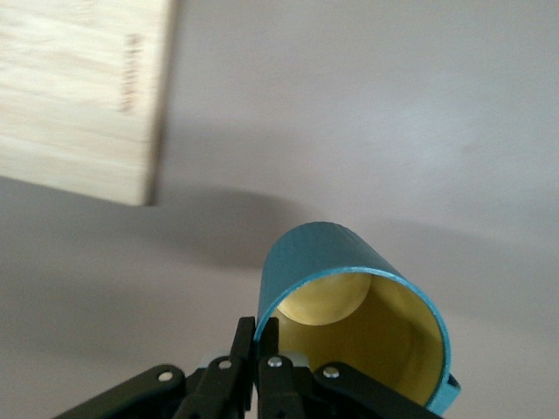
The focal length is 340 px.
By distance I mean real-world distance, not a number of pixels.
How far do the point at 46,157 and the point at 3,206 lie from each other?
0.085m

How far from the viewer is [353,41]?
29.5 centimetres

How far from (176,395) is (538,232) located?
353mm

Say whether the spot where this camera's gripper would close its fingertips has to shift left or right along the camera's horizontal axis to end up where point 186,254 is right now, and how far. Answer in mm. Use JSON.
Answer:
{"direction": "left", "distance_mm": 87}

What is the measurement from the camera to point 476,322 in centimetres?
34.3

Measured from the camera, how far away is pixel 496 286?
33.4 cm

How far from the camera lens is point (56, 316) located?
0.374 meters

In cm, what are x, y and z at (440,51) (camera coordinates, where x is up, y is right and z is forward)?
(13.9, 13.8, 29.2)

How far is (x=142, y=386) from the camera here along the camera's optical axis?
0.338ft

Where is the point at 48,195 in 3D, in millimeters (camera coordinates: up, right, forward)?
(16, -239, 343)

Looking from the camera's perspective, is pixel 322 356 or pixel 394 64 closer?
pixel 322 356

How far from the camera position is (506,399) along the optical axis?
0.360 metres

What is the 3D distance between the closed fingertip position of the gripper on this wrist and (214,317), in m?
0.214

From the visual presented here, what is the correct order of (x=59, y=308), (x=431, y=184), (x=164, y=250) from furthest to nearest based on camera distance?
(x=59, y=308), (x=164, y=250), (x=431, y=184)

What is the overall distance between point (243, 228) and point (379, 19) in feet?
0.740

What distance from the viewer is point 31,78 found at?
30.3cm

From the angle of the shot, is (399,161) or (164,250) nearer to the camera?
(399,161)

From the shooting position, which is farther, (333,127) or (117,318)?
(117,318)

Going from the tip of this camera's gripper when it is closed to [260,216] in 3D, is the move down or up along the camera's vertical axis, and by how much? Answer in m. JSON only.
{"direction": "up", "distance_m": 0.055}

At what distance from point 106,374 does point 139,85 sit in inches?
12.62

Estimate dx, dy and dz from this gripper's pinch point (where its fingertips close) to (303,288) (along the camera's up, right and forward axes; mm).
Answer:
(11, 25, 49)

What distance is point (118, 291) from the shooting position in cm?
36.2

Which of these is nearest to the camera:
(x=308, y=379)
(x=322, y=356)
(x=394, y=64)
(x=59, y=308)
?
(x=308, y=379)

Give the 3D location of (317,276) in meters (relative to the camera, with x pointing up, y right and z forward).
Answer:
(-0.025, 0.014, 0.128)

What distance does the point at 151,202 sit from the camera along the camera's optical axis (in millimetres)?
339

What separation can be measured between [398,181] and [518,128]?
11.4 centimetres

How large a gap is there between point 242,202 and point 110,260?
0.156 m
